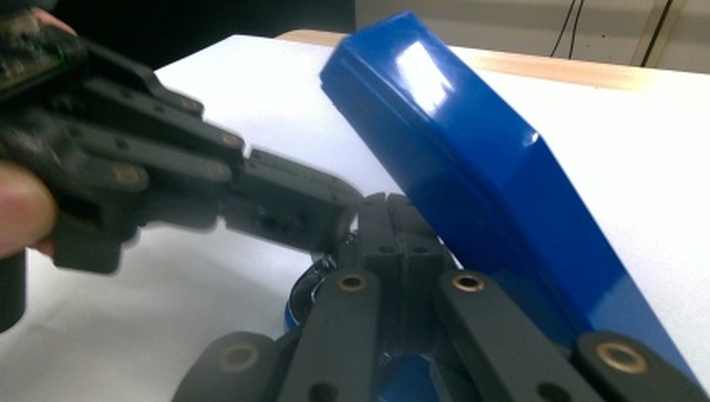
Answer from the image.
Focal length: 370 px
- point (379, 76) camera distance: 8 centimetres
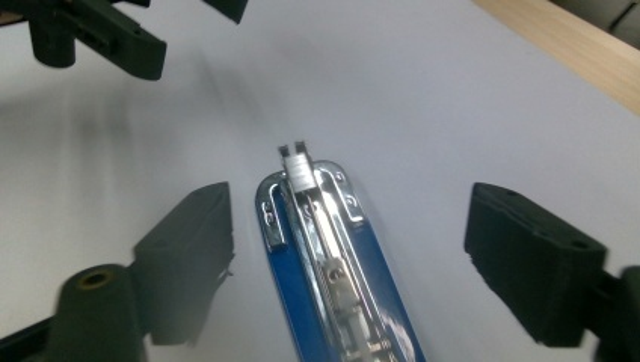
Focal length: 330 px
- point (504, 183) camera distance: 19 centimetres
